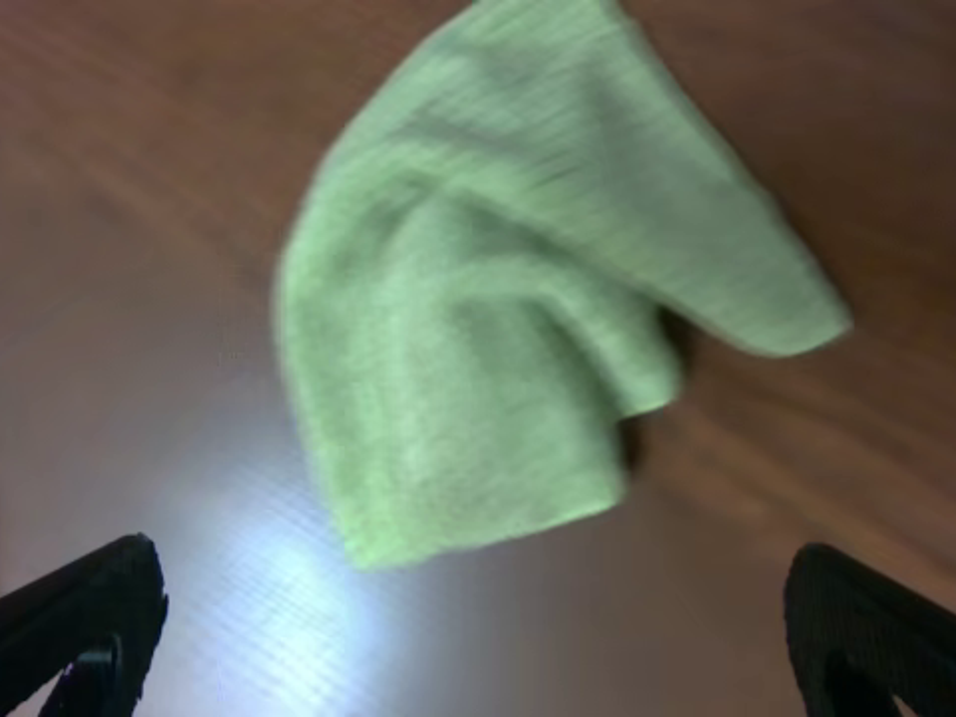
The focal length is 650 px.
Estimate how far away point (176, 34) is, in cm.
29.3
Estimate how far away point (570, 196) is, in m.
0.240
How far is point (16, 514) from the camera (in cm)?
30.1
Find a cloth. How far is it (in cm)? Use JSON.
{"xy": [536, 206], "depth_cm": 23.3}
